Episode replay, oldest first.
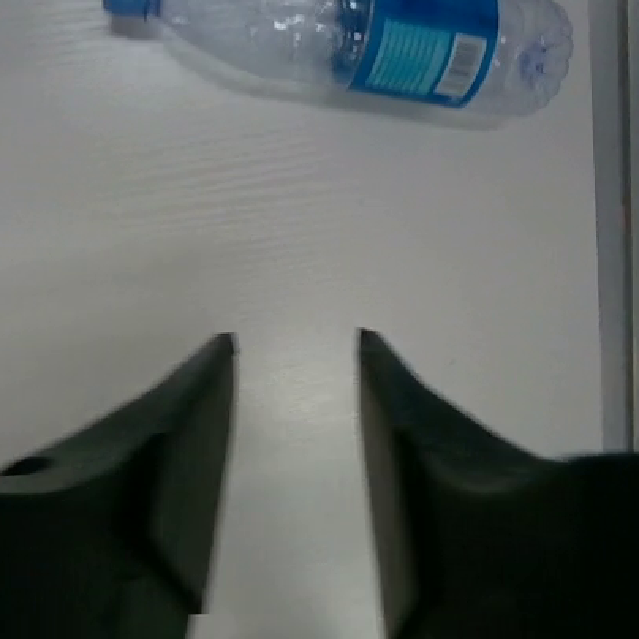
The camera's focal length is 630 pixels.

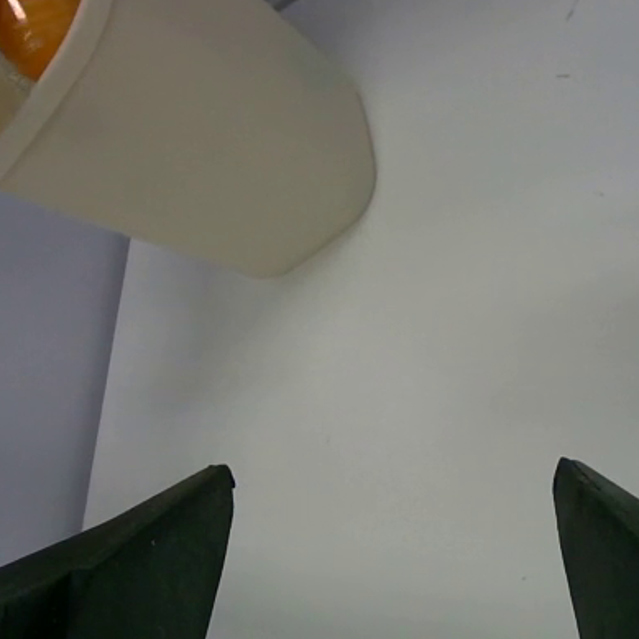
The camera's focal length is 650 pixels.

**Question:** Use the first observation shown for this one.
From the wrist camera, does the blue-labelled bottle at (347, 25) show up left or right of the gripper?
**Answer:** right

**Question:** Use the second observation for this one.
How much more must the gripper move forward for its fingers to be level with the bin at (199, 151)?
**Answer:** around 13.1 inches

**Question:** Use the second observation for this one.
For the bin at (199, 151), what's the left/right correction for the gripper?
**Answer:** 5.6 inches left

